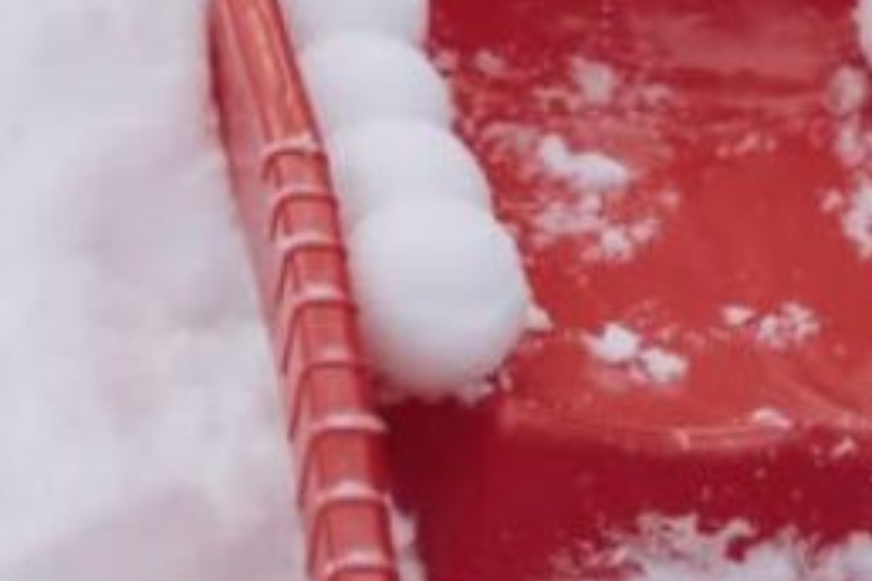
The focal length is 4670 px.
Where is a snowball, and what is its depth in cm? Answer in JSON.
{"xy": [437, 295], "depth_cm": 166.2}
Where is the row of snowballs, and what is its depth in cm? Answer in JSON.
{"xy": [400, 163], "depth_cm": 172.2}
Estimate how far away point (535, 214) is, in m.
1.830
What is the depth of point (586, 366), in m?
1.753
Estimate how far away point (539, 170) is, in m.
1.851
